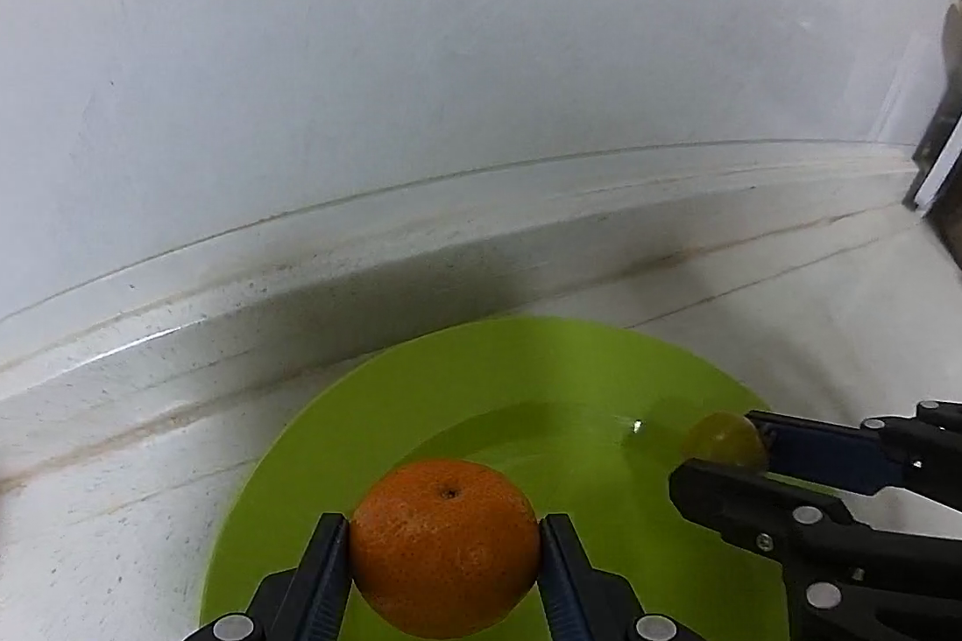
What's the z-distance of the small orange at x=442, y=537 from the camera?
around 10.2 centimetres

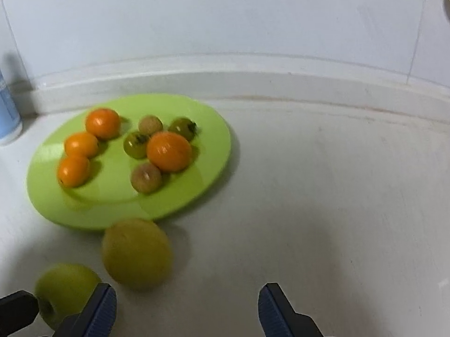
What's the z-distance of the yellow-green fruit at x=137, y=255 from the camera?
around 18.0 centimetres

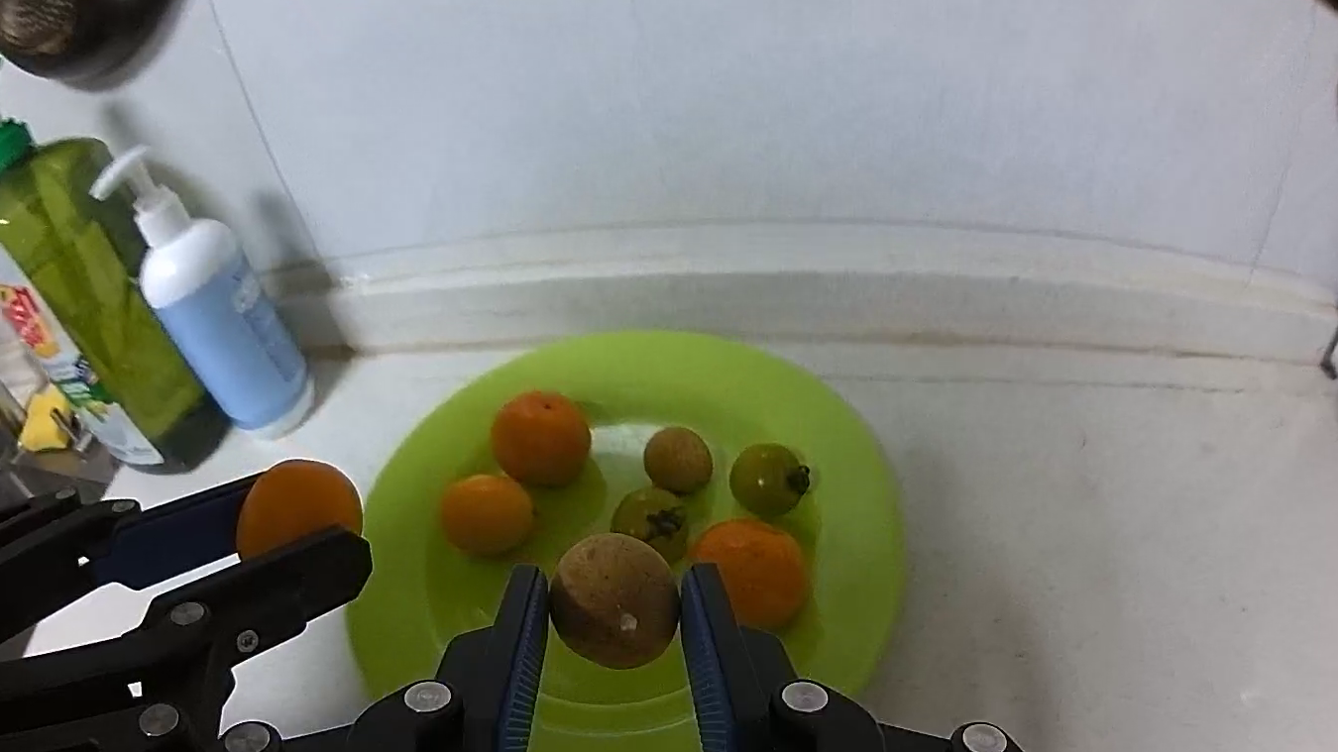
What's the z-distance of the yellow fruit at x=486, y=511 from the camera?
around 23.1 centimetres

